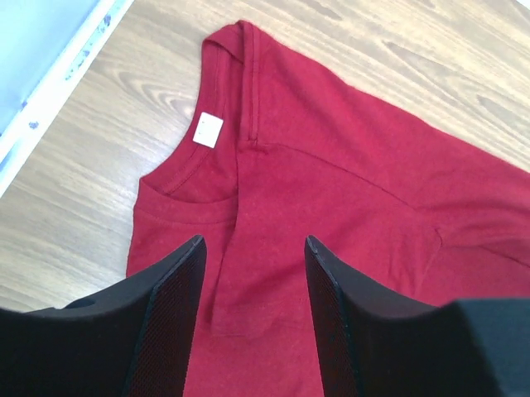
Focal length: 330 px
Question: remaining TCP advance to the red cloth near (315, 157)? No need to be exact.
Answer: about 15 cm

Question: remaining TCP advance to the small white sewn-in label? No need to be exact.
Answer: about 16 cm

Question: Is the red cloth found on the right side of the jaws from the camera's view? True or false?
Answer: true

Question: You're trying to reach the small white sewn-in label. Move left or right?
Answer: left

